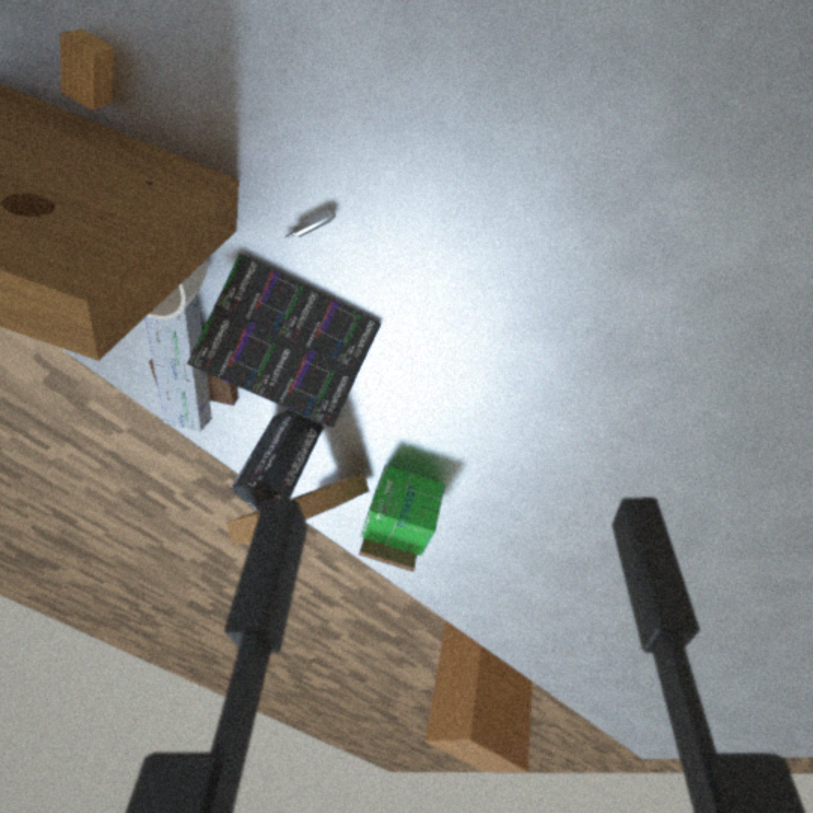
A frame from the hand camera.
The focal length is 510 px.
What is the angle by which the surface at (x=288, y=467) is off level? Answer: About 90°.
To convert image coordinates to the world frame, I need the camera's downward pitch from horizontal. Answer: About 45°.
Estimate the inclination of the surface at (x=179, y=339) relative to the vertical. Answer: About 81°.
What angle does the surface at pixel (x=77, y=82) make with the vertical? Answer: About 90°.
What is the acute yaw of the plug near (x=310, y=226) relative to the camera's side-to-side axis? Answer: About 31°.
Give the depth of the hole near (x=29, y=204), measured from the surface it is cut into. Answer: About 14 millimeters.
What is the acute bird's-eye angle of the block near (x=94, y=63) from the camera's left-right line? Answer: About 65°.
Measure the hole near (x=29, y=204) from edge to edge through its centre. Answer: About 26 millimeters.
